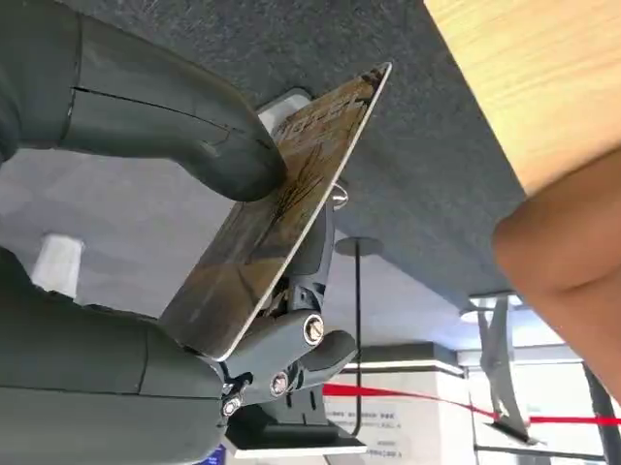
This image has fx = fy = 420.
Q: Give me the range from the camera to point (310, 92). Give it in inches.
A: Its depth is about 54.9 in.
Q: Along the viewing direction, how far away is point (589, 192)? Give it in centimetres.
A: Close to 39.4 cm.
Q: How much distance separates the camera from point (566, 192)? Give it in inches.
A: Around 16.2 in.
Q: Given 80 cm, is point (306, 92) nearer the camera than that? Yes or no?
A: no
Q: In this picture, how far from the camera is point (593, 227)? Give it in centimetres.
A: 39.4 cm or so.
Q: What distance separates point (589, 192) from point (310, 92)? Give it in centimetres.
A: About 111.6 cm apart.
